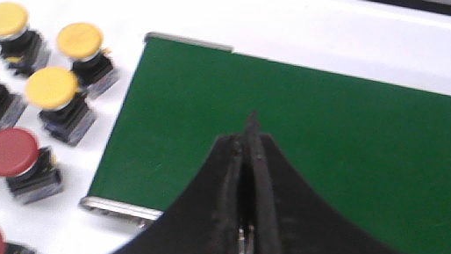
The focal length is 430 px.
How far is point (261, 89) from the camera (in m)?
0.36
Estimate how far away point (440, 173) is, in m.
0.33
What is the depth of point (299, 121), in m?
0.35
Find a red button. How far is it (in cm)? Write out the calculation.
Position in the image: (10, 152)
Edges: (10, 128), (10, 176)
Apparent size = 176 - 128 = 48 px
Physical size ≈ 3.5 cm
Depth = focal length * physical size / apparent size = 430 * 3.5 / 48 = 31.4 cm
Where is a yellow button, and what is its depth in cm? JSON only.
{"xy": [51, 88], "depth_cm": 33.7}
